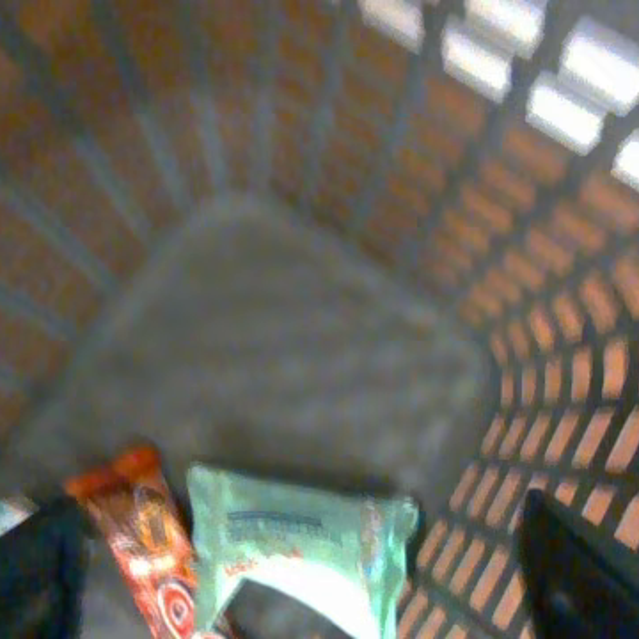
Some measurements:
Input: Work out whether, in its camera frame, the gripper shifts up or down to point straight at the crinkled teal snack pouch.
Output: Down.
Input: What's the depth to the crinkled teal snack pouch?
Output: ~322 mm.
